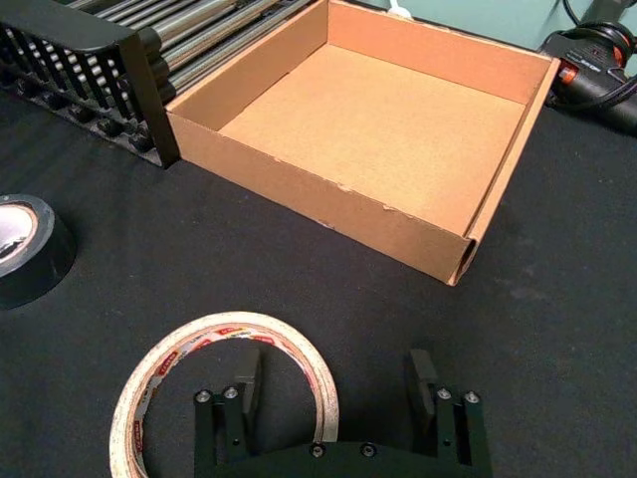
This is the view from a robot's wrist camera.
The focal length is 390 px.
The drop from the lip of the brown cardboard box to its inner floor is 4 cm.
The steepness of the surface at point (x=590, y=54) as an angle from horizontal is 28°.
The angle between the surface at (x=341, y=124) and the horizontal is 0°.
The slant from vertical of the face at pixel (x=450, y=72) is 5°.
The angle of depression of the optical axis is 52°.
